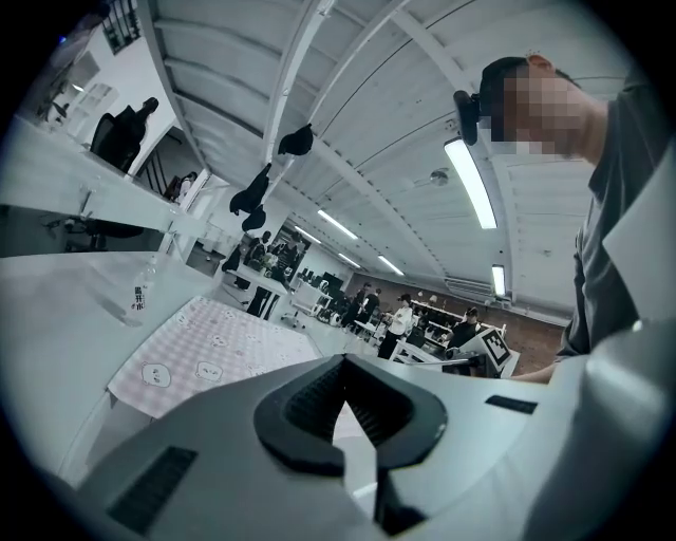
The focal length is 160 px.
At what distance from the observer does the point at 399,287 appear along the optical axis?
4.455 meters

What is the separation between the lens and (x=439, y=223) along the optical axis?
94.62 inches

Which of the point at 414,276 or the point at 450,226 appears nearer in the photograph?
the point at 450,226

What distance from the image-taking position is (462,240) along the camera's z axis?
2409 millimetres

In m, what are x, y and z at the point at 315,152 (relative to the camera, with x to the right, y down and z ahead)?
(-0.358, -1.792, 2.066)

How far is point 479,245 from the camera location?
2244mm

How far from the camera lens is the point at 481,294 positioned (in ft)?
10.326

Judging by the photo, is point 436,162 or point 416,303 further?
point 416,303

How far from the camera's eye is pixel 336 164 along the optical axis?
2.164 metres

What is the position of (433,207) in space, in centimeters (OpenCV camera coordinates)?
(146.8, -99.7, 217.9)

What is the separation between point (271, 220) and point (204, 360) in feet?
14.493

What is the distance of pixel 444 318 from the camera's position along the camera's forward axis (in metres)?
3.531

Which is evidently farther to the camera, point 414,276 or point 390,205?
point 414,276

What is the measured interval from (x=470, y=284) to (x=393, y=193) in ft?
9.608

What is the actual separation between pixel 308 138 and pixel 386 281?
4.180m

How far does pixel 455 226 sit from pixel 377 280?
2600 mm

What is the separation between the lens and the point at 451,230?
2.379 meters
